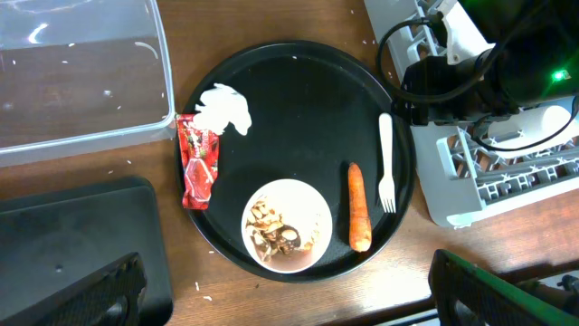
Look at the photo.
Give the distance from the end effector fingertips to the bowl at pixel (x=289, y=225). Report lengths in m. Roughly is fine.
Looks like 0.31 meters.
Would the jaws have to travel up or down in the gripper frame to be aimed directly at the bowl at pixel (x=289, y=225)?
In the gripper frame, the vertical direction toward the bowl at pixel (x=289, y=225) is down.
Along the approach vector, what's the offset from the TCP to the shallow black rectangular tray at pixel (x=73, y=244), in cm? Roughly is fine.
22 centimeters or so.
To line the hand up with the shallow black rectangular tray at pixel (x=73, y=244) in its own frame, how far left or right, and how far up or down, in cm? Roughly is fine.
The gripper should go 28 centimeters to the left and 18 centimeters down.
